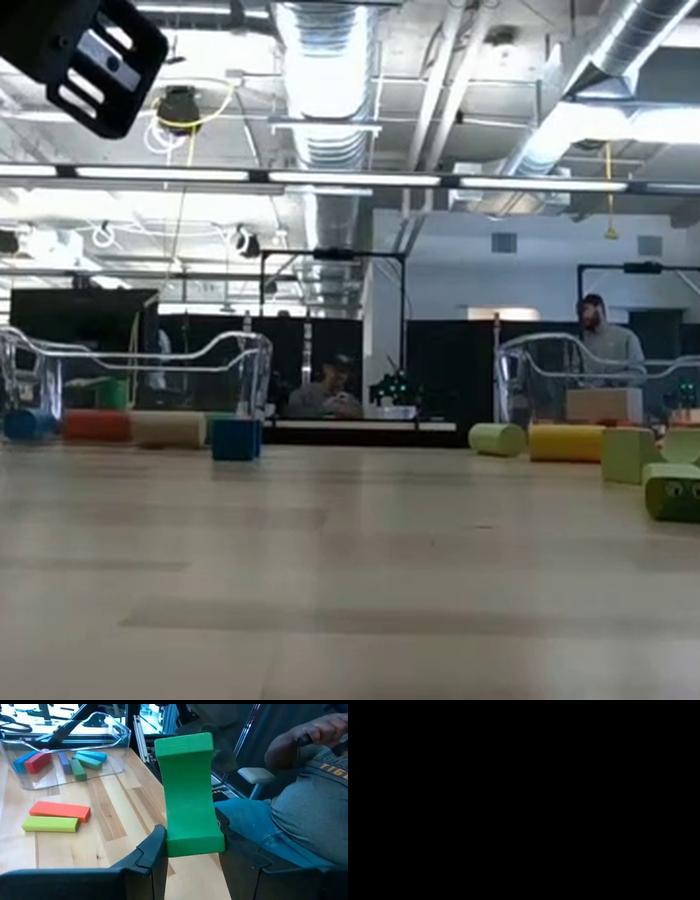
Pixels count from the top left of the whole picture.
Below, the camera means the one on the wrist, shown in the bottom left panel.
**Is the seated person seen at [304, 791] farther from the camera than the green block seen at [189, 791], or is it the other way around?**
The seated person.

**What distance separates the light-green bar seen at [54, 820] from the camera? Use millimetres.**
291 mm.

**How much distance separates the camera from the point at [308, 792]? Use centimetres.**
56.3 cm.

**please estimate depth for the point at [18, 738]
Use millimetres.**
449 mm.

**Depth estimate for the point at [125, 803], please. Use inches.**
15.0 in.

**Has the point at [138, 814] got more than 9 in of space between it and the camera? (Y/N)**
Y.

